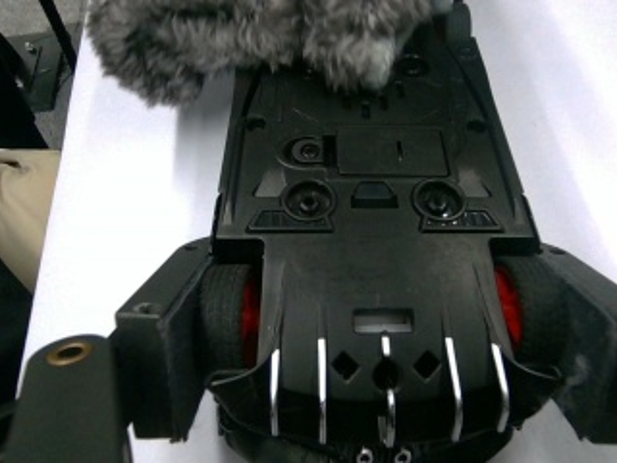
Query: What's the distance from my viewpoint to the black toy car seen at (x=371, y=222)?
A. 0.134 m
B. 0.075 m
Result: B
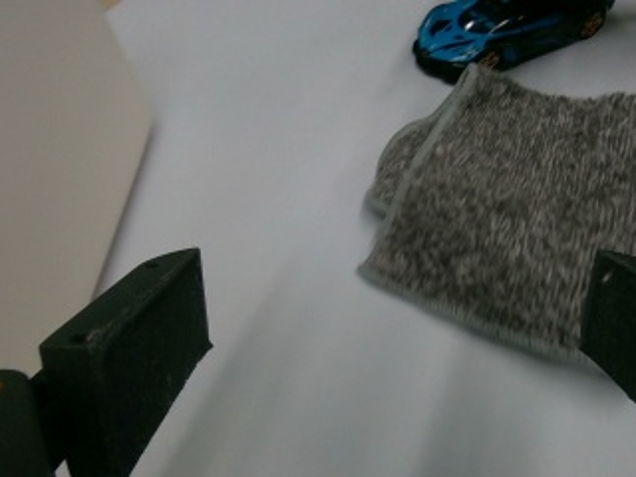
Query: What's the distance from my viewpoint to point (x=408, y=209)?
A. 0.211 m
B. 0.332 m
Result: A
